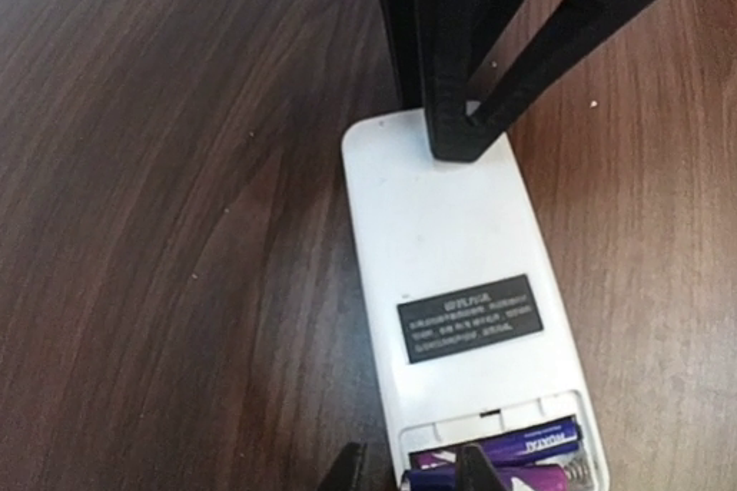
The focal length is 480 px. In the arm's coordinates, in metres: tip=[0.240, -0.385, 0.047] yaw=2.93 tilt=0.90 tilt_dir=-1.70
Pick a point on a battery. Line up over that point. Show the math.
Battery: pixel (533, 444)
Where the gripper would land: (420, 461)
Gap right in the image ≈ 0.028 m
Gap up in the image ≈ 0.004 m
Image right, in the arm's axes = (cos(yaw), sin(yaw)) = (cos(2.93), sin(2.93)) = (-0.978, 0.210)
Image up, in the arm's axes = (-sin(yaw), cos(yaw)) = (-0.210, -0.978)
Move = gap right · image right + gap up · image up = 0.028 · (-0.978, 0.210) + 0.004 · (-0.210, -0.978) = (-0.028, 0.002) m
New position = tip + move = (0.240, -0.385) + (-0.028, 0.002) = (0.212, -0.383) m
Length of the move = √((-0.028)² + 0.002²) = 0.028 m
Lined up to begin with (within 0.02 m)? 0.028 ≥ 0.02, so no
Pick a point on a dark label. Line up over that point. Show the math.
Dark label: pixel (488, 314)
Where the gripper would land: (420, 461)
Gap right in the image ≈ 0.017 m
Gap up in the image ≈ 0.038 m
Image right, in the arm's axes = (cos(yaw), sin(yaw)) = (cos(2.93), sin(2.93)) = (-0.978, 0.210)
Image up, in the arm's axes = (-sin(yaw), cos(yaw)) = (-0.210, -0.978)
Move = gap right · image right + gap up · image up = 0.017 · (-0.978, 0.210) + 0.038 · (-0.210, -0.978) = (-0.025, -0.034) m
New position = tip + move = (0.240, -0.385) + (-0.025, -0.034) = (0.215, -0.419) m
Length of the move = √((-0.025)² + (-0.034)²) = 0.042 m
Lined up to begin with (within 0.02 m)? 0.042 ≥ 0.02, so no
